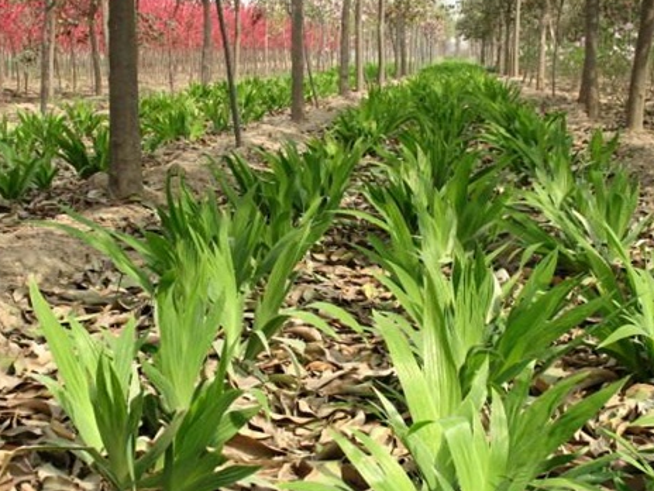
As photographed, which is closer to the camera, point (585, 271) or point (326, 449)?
point (326, 449)

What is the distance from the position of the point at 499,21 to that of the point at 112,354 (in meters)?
38.6

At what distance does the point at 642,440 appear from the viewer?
205 cm

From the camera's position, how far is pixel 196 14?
3107cm

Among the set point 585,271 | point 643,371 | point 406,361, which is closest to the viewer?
point 406,361

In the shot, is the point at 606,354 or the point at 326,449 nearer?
the point at 326,449

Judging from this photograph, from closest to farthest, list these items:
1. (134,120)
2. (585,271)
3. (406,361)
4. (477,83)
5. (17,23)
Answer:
(406,361) → (585,271) → (134,120) → (477,83) → (17,23)

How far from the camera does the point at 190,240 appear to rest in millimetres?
2533

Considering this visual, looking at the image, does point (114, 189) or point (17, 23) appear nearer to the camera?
point (114, 189)

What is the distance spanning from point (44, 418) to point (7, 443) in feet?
0.48

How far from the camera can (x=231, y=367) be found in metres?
2.35

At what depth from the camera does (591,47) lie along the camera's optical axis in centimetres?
1140

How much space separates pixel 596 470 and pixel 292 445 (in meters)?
0.76

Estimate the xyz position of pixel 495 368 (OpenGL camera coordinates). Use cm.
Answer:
(41, -30, -195)

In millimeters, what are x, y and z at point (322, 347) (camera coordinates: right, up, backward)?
(-18, -349, -2668)

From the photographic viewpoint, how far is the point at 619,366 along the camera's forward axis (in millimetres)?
2387

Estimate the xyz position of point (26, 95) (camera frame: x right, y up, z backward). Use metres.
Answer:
(-7.89, 3.94, -20.10)

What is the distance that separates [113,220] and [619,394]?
3.01 m

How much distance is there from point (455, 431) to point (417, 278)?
114cm

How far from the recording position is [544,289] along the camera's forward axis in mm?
2530

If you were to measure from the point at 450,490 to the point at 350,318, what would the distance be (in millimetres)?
960

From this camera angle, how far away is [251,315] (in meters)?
2.88

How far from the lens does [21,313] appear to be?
2.99 m
